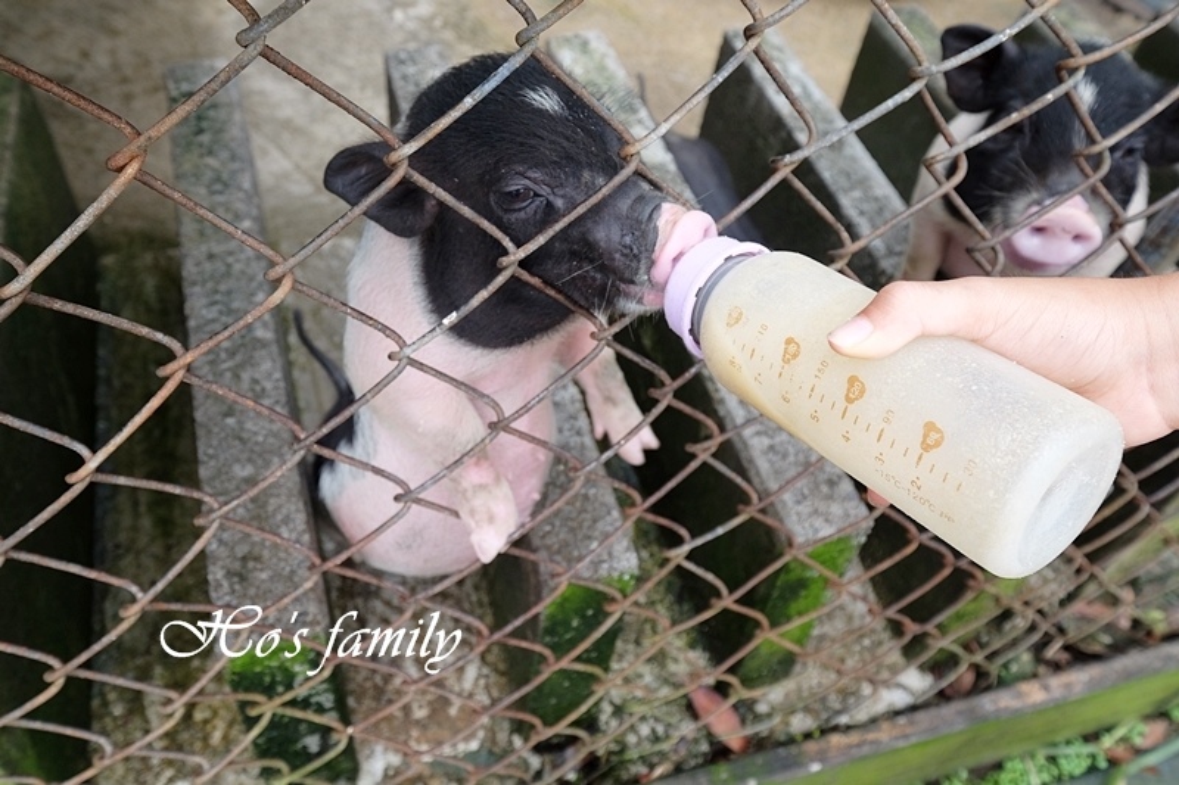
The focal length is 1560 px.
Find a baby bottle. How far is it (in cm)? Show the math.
Position in the image: (902, 405)
Edges: (672, 273), (1092, 511)
Size in pixels = sqrt((1092 - 672)^2 + (511 - 273)^2) = 483 px
Physical size: about 17.1 cm
Distance = focal length * physical size / size in pixels = 1560 * 17.1 / 483 = 55.2 cm
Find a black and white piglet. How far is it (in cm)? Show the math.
Position in the image: (503, 333)
Edges: (410, 572), (556, 81)
Size in pixels = sqrt((556 - 410)^2 + (572 - 81)^2) = 512 px
Physical size: about 26.0 cm
Distance = focal length * physical size / size in pixels = 1560 * 26.0 / 512 = 79.2 cm
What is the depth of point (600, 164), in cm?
72.5
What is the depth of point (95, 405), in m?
1.013
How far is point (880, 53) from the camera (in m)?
1.166
